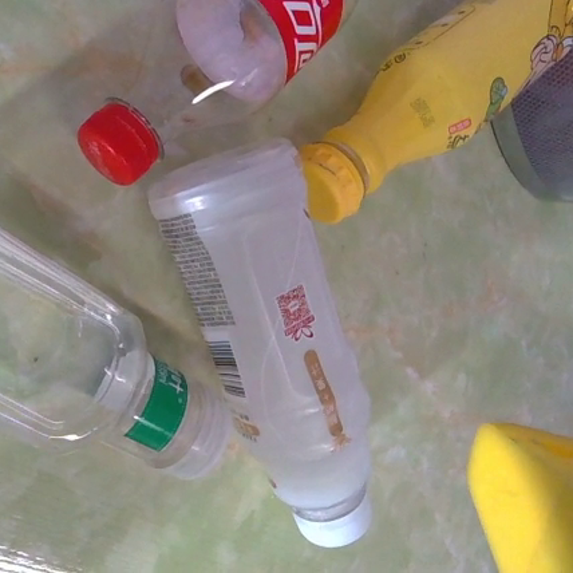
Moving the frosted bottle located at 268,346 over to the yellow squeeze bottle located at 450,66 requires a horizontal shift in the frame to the right.
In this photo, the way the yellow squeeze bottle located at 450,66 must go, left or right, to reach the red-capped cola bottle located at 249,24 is left.
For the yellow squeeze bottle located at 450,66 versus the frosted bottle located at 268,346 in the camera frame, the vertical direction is up.
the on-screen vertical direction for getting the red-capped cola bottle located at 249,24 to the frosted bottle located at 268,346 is down
